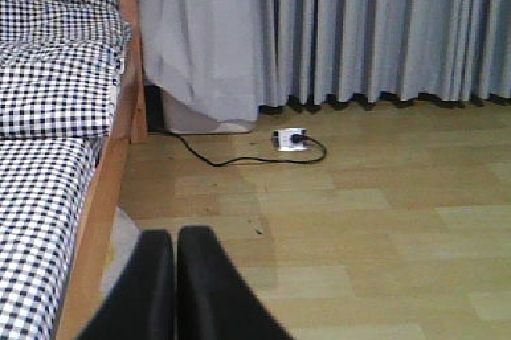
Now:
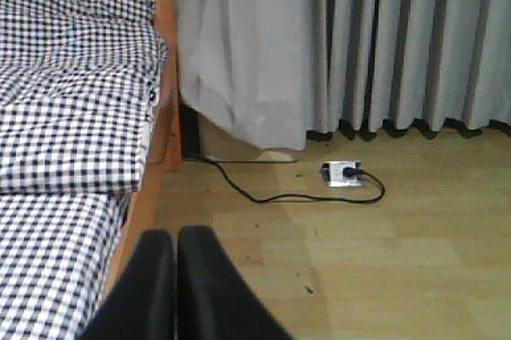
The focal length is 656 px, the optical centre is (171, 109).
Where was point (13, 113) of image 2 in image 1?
[1, 74]
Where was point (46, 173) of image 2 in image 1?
[32, 121]
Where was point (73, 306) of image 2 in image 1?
[59, 211]
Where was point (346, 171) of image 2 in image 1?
[293, 137]
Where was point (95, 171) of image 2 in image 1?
[72, 118]
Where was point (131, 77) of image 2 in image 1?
[100, 48]
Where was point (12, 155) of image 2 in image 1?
[2, 107]
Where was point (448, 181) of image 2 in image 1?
[381, 144]
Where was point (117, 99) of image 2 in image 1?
[88, 64]
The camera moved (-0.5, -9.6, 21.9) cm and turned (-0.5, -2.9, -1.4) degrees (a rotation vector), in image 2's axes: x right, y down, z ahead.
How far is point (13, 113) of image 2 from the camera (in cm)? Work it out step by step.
Same point in image 1: (1, 74)
Lens distortion: small
Corrected for the turn = (1, 74) rotated by (0.5, 2.9, 1.4) degrees = (37, 65)
Shift in y = 65 - 113 = -48 px
Pixels from centre = 65 - 109 = -44 px
Depth = (focal length × move down - pixels from centre × move ahead) / shift = (656 × (-9.6) - (-44) × 21.9) / (-48) = (-6297.6 - (-963.6)) / (-48) = -5334 / (-48) = 111.1 cm
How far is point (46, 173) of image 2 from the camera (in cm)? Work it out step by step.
Same point in image 1: (32, 121)
Lens distortion: small
Corrected for the turn = (32, 121) rotated by (0.5, 2.9, 1.4) degrees = (66, 112)
Shift in y = 112 - 173 = -61 px
Pixels from centre = 112 - 109 = 3 px
Depth = (focal length × move down - pixels from centre × move ahead) / shift = (656 × (-9.6) - 3 × 21.9) / (-61) = (-6297.6 - 65.7) / (-61) = -6363.3 / (-61) = 104.3 cm
